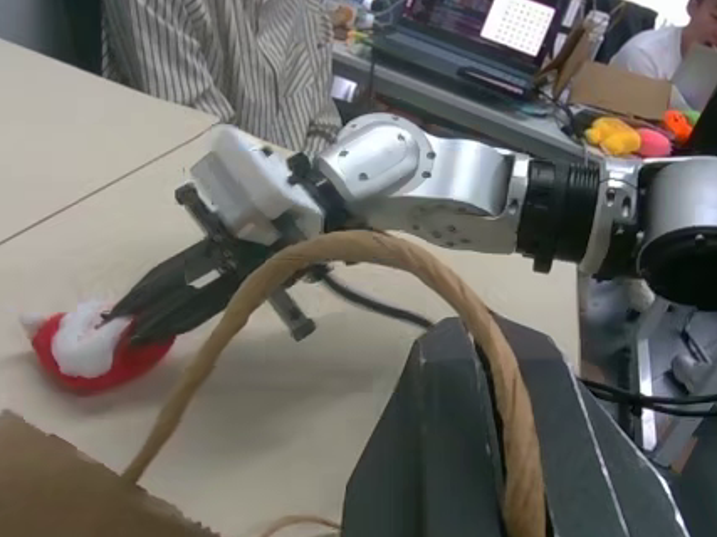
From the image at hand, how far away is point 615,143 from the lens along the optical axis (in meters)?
1.135

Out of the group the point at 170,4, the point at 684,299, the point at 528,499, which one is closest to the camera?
the point at 528,499

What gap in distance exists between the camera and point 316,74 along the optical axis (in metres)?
1.181

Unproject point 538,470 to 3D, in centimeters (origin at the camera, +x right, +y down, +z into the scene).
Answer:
(1.7, 1.9, 6.0)

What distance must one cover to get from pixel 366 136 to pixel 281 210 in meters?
0.072

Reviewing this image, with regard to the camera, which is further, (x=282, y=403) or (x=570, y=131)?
(x=570, y=131)

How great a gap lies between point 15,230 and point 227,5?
689 millimetres

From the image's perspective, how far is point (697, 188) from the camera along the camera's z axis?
339mm

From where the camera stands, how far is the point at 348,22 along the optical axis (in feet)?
4.569

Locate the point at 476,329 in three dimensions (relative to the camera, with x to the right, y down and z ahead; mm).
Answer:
(13, 7, 74)

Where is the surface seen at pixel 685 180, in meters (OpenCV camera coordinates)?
(0.174, -0.047, 0.344)

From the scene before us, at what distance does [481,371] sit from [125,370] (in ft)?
1.048

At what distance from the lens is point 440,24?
4.732 feet

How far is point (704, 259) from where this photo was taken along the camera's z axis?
0.329m

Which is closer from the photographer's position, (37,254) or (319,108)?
(37,254)

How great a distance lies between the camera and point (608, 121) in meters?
1.168

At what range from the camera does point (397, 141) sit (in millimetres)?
363

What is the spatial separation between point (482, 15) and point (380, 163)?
1.194 m

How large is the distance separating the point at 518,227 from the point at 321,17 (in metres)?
0.916

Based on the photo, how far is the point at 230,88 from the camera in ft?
3.614

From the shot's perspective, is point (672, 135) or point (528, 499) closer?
point (528, 499)

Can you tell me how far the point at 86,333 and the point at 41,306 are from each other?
0.083 metres

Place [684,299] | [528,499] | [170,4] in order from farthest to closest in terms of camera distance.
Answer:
1. [170,4]
2. [684,299]
3. [528,499]
